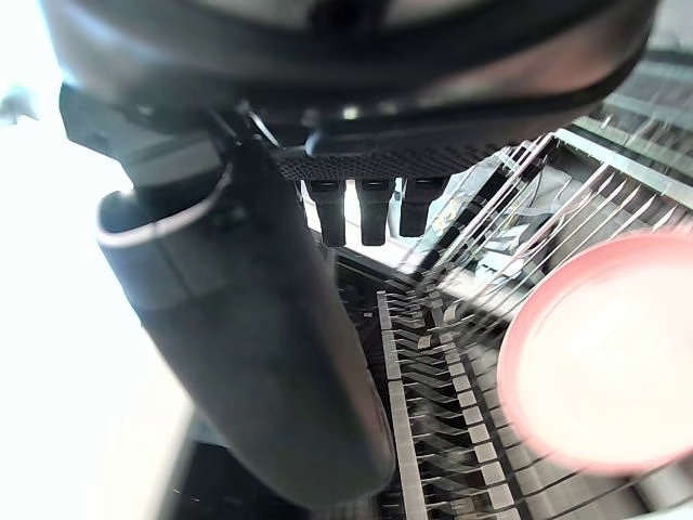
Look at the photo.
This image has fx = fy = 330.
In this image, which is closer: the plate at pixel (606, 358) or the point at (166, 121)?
Closer: the point at (166, 121)

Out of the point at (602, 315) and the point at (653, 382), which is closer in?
It looks like the point at (653, 382) is nearer.

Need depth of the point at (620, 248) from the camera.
I'd estimate 26.3 cm.

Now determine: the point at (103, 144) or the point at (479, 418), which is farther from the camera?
The point at (479, 418) is farther.

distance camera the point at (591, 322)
The camera is 28.5 cm from the point at (591, 322).

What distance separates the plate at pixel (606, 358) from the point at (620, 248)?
approx 9.2 cm

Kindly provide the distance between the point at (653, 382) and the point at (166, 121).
Roughly 34.2 cm.

